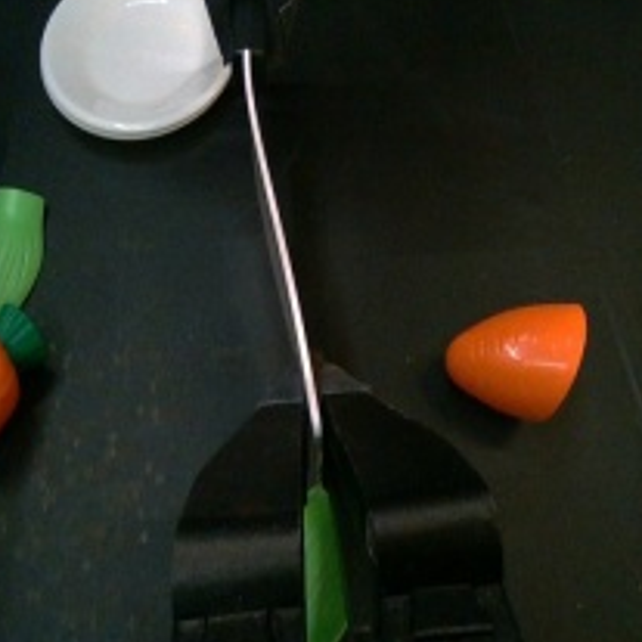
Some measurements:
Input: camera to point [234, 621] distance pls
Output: 2.8in
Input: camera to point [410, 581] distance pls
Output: 2.8in
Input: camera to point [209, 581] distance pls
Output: 2.7in
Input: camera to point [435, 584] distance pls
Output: 2.9in
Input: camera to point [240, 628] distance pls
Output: 2.8in
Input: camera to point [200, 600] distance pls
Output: 2.7in
